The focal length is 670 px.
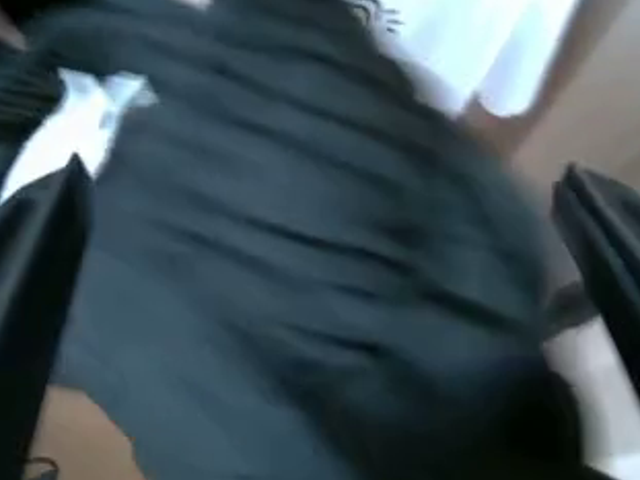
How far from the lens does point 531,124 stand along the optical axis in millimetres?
794

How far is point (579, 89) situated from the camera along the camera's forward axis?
28.78 inches

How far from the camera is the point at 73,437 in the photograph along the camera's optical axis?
117.7 centimetres

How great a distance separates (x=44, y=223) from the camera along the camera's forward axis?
12.8 cm

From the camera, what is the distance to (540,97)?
2.470 ft

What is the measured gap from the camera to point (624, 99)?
0.735 m

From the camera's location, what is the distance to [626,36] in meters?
0.657

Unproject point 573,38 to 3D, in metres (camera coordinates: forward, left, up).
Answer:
(0.678, -0.254, 0.204)

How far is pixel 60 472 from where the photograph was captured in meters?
1.144

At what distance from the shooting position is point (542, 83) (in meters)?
0.734
